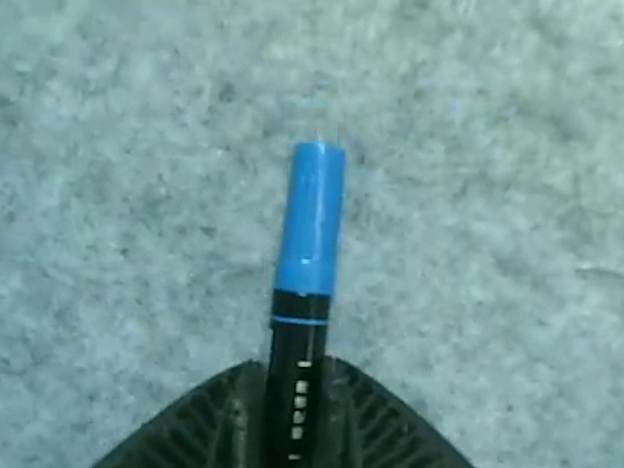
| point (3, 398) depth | 13 cm |
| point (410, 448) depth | 10 cm |
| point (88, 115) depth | 13 cm |
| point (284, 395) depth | 11 cm |
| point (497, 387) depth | 12 cm |
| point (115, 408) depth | 13 cm |
